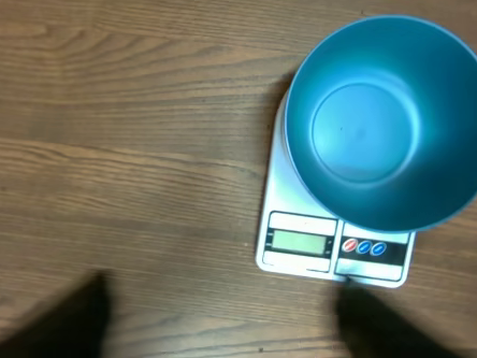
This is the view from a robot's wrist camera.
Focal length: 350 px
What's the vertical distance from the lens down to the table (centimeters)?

The camera is at 36 centimeters.

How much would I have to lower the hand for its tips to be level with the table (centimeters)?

The tips are 27 centimeters up.

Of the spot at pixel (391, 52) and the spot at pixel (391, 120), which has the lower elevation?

It's the spot at pixel (391, 120).

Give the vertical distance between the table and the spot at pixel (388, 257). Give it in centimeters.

It's 2 centimeters up.

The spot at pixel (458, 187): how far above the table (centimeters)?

Its height is 9 centimeters.

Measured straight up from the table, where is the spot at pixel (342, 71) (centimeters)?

Its height is 5 centimeters.

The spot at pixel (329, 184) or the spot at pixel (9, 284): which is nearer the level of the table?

The spot at pixel (9, 284) is lower.

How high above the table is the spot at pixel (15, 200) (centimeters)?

Its height is 0 centimeters.

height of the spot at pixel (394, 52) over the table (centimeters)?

Its height is 7 centimeters.

